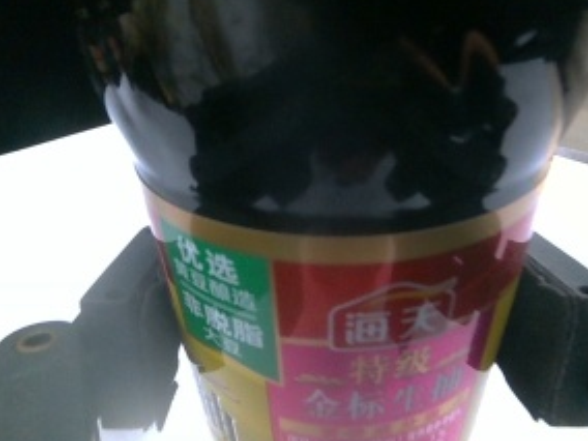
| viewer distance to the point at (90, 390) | 57 millimetres. |
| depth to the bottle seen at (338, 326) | 43 millimetres. |
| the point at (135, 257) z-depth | 77 millimetres. |
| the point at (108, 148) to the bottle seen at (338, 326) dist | 401 millimetres. |
